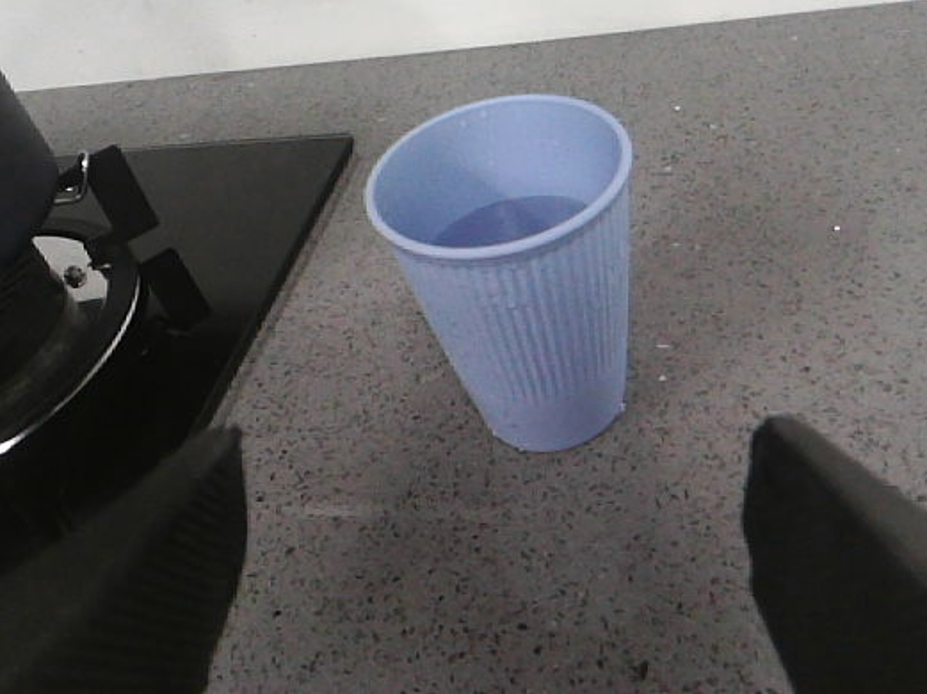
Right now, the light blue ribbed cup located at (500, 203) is eight inches from the gripper tips.
